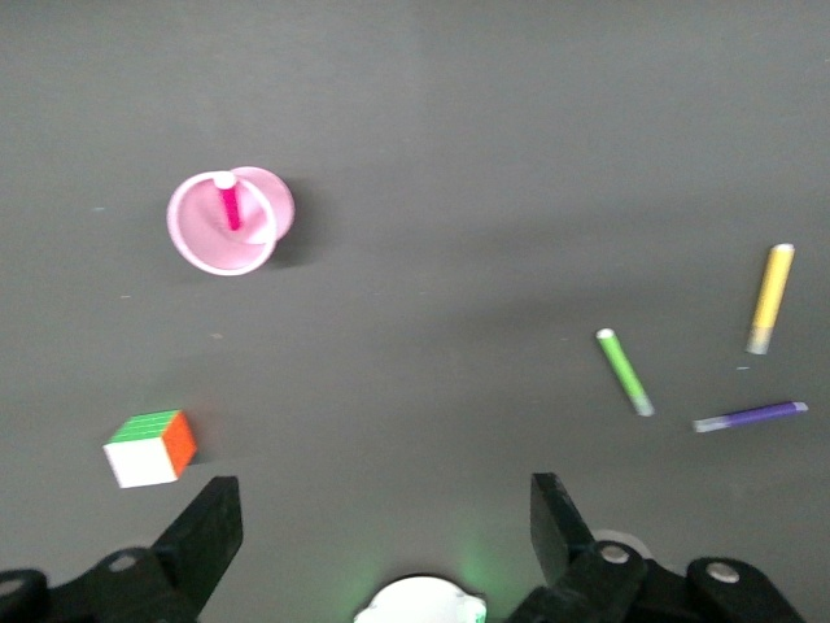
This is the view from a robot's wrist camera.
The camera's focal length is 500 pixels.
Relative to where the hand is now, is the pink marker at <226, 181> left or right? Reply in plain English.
Easy: left.
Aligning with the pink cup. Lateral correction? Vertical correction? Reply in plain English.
Slide 0.195 meters left and 0.111 meters up.
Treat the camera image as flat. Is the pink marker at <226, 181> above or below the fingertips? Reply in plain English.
The pink marker at <226, 181> appears above the fingertips in the camera image.
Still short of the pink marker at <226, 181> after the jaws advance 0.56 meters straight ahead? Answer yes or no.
No.
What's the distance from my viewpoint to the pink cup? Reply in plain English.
Roughly 0.475 meters.
